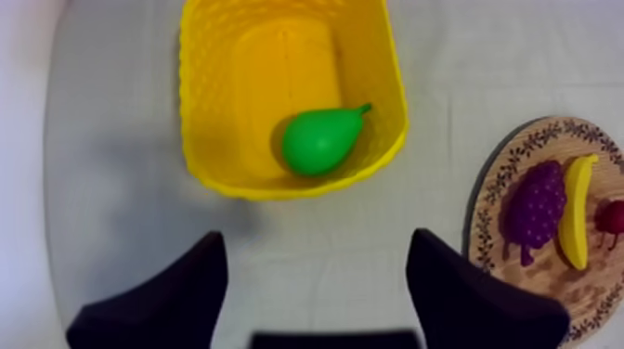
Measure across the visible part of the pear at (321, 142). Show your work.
True size ≈ 7.4 cm
Edge pixels: (281, 147), (357, 138)
Apparent size = √((357 - 281)² + (147 - 138)²) = 77 px
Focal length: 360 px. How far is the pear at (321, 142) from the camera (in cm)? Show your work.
Depth = focal length × true size / apparent size = 360 × 7.4 / 77 = 34.6 cm
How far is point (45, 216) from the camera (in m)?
0.392
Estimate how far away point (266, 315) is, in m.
0.388
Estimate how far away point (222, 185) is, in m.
0.279
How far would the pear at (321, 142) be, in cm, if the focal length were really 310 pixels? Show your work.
Depth = focal length × true size / apparent size = 310 × 7.4 / 77 = 29.8 cm
